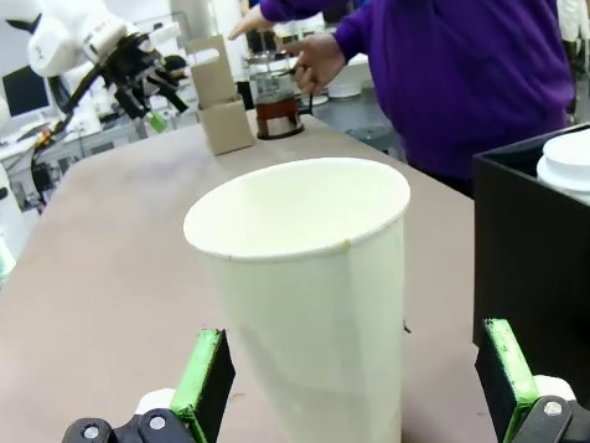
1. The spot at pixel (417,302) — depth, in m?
The camera is 0.362 metres from the spot at pixel (417,302).
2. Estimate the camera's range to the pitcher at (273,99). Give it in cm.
The pitcher at (273,99) sits about 86.1 centimetres away.
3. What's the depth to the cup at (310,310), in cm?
Close to 14.8 centimetres.
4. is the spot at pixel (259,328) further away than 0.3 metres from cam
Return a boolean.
false
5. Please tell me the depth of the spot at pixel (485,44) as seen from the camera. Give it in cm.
Depth: 55.4 centimetres.
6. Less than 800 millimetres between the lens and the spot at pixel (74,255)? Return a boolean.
true
